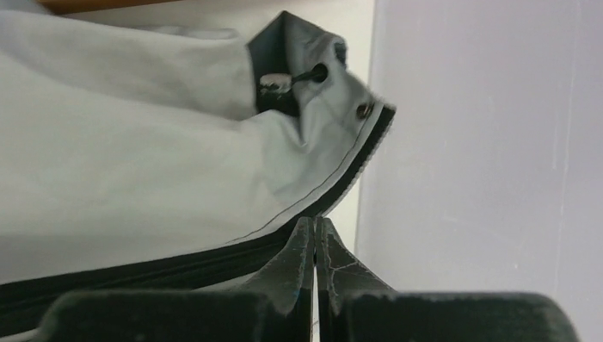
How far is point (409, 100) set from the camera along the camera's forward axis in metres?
0.502

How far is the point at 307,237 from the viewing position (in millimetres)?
117

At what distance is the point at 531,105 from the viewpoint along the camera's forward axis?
40.5 cm

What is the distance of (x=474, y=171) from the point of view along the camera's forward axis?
44.2 cm

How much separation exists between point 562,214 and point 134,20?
43.7 cm

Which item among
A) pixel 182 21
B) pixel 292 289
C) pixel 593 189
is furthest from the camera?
pixel 593 189

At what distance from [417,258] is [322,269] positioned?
42.5 cm

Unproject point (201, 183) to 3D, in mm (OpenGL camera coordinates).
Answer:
(-60, -7, -228)

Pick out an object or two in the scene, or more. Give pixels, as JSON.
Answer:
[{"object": "collar", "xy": [323, 103]}]

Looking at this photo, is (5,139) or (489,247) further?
(489,247)

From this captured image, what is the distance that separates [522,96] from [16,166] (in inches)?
17.97

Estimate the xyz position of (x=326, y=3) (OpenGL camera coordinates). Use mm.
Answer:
(30, 195, -436)

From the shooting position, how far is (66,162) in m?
0.186

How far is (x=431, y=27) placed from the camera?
48.6cm

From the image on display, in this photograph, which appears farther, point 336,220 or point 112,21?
point 336,220

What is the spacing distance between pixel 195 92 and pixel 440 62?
0.351 meters

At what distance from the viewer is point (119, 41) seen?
0.678 feet

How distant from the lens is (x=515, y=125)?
0.414 metres
